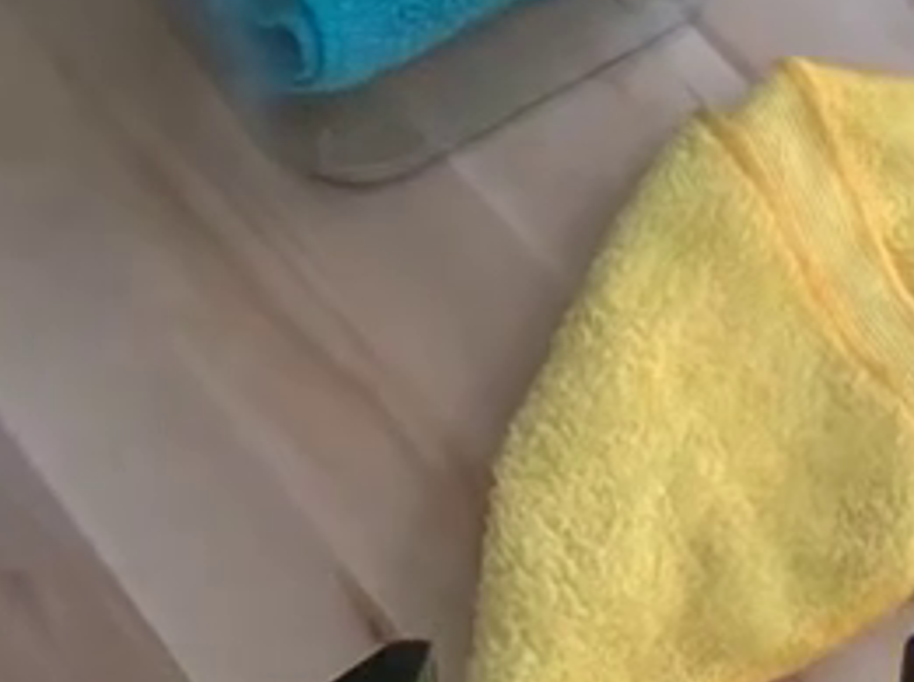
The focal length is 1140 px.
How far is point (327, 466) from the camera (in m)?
0.28
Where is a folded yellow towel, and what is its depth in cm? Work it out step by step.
Location: (905, 417)
Edges: (716, 110), (906, 603)
Apparent size = √((906 − 716)² + (603 − 110)²) = 528 px
Actual size ≈ 13.9 cm
Depth = focal length × actual size ÷ apparent size = 1140 × 13.9 ÷ 528 = 30.0 cm
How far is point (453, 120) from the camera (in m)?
0.32
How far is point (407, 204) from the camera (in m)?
0.31
